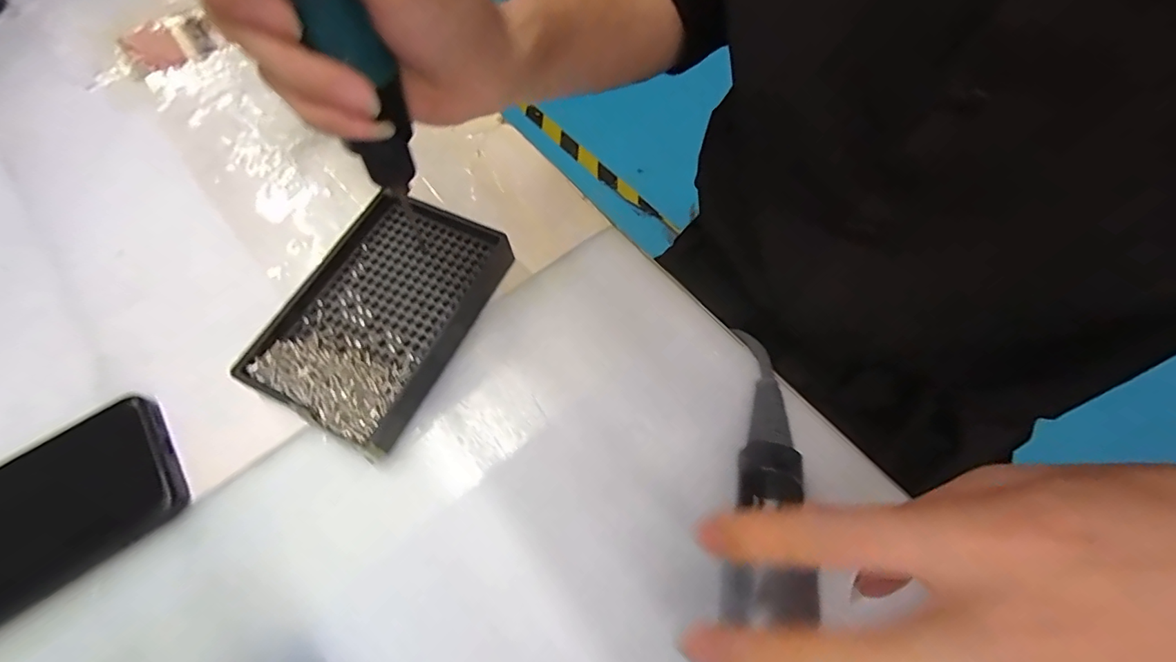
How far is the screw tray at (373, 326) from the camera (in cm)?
29.0
